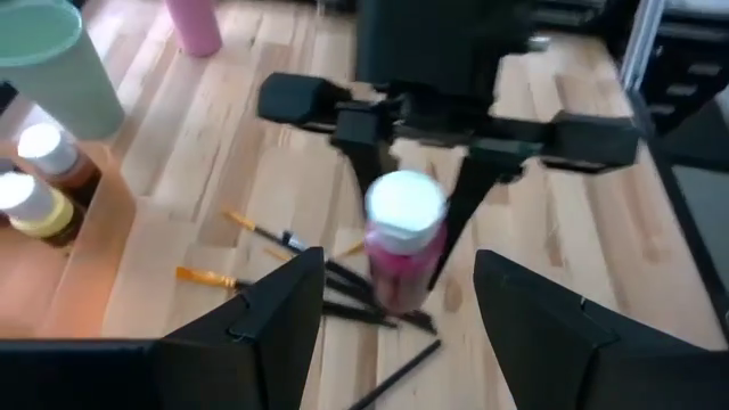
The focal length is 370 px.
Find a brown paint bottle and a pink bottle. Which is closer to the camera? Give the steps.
Brown paint bottle: at (66, 169), depth ~ 26.9 cm
Pink bottle: at (206, 27), depth ~ 42.7 cm
Compare the depths: 26.9 < 42.7
Closer to the camera: brown paint bottle
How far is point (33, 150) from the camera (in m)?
0.250
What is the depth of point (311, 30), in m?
0.499
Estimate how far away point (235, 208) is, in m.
0.355
